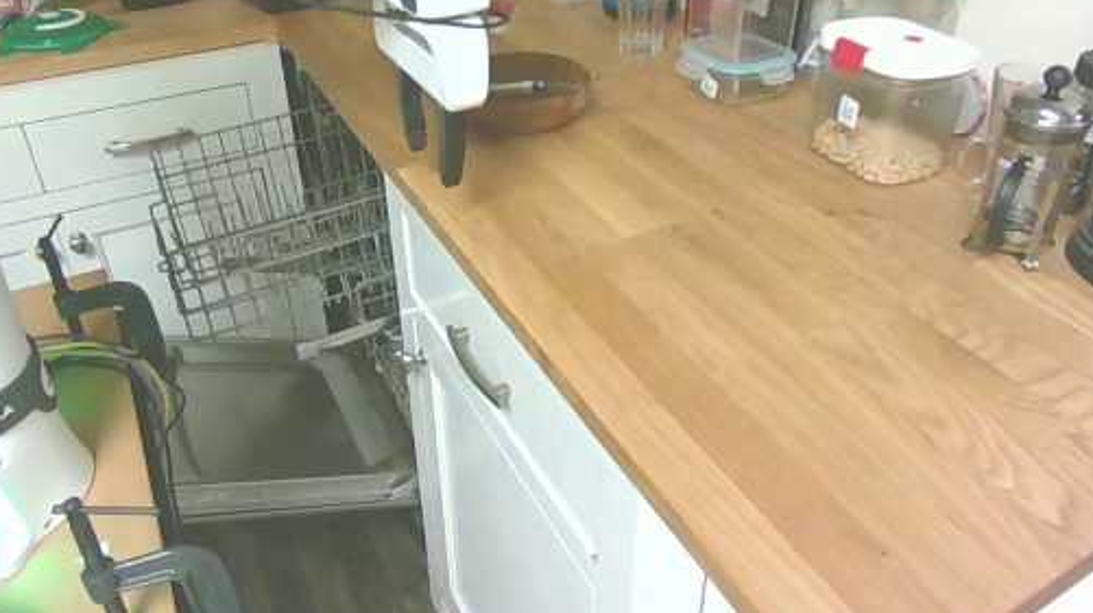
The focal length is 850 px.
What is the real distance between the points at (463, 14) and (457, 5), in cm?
1.1
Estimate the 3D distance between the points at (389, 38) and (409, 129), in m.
0.097
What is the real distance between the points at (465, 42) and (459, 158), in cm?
13.6
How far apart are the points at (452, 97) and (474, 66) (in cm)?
3.2
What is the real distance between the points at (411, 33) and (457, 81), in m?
0.094
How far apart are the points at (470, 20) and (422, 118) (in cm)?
18.5
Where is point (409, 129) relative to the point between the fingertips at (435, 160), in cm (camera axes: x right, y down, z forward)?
-2.9, -3.2, 1.7
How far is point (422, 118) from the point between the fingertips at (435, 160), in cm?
5.0
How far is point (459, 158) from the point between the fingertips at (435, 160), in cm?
5.6
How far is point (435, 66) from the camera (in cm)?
73.3
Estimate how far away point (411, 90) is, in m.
0.853
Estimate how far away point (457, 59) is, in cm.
70.9
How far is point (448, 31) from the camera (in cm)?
70.3
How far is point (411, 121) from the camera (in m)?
0.868
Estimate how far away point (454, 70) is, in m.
0.711
